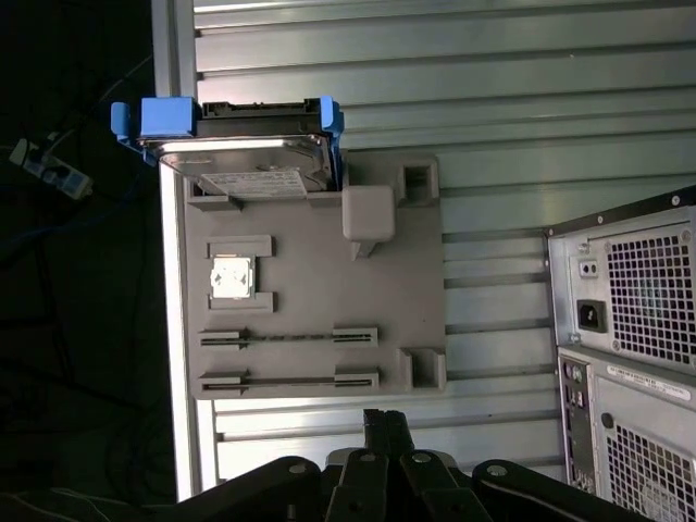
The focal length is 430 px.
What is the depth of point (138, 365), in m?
1.20
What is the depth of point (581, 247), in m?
0.34
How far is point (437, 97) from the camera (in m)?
0.38
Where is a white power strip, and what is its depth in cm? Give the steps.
Position in the image: (51, 171)
Edges: (14, 148), (89, 193)
Size in the image = √((89 − 14)² + (193 − 148)²) = 87 px
Physical size ≈ 24.0 cm
Depth = focal length × physical size ÷ size in the image = 430 × 24.0 ÷ 87 = 118.6 cm
